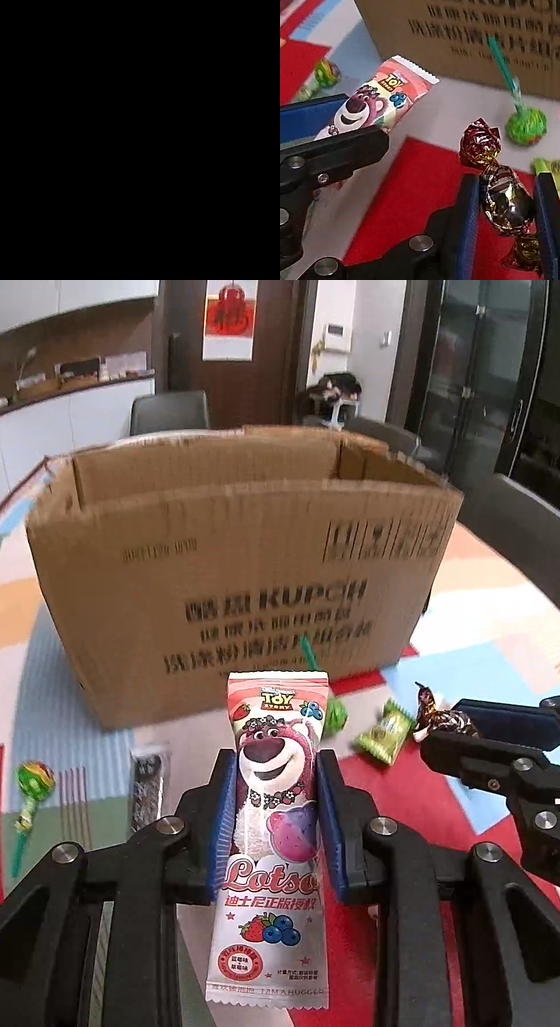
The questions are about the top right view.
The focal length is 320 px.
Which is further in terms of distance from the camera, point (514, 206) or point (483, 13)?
point (483, 13)

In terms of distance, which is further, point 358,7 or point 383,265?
point 358,7

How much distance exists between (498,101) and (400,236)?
12.0cm

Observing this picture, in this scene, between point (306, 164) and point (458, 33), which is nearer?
point (306, 164)

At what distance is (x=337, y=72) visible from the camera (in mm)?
292

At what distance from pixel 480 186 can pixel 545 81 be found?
12.3 cm

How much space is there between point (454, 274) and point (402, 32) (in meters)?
0.194

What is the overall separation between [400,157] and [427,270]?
158 mm

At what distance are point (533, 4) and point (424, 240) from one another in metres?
0.131

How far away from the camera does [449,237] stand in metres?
0.084

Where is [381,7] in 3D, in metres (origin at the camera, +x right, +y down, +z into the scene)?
(-0.031, -0.093, 0.215)

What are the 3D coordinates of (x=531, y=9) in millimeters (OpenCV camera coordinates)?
(57, -70, 152)

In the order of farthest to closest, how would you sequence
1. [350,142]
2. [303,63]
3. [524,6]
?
[303,63]
[524,6]
[350,142]

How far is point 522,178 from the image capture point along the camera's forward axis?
19.4 centimetres

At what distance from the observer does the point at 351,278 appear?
0.076 metres

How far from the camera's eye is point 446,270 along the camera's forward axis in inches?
2.94

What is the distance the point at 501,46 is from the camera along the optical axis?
0.190 m

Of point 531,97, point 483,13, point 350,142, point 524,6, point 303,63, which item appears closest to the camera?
point 350,142

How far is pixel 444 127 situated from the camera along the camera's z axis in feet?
0.766

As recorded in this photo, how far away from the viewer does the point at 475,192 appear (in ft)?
0.336

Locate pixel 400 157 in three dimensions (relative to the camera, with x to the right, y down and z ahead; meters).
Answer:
(-0.015, 0.013, 0.234)

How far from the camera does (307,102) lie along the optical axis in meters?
0.156
